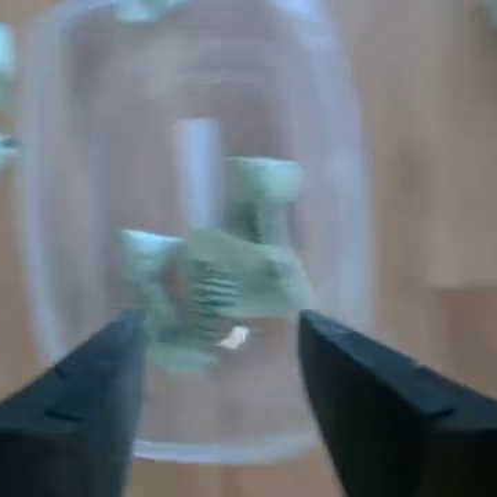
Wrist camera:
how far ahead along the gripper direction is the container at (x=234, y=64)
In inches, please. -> 3.6 in forward.
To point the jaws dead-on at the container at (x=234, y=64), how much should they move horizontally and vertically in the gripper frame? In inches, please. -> 0.3 in right, 2.4 in up.
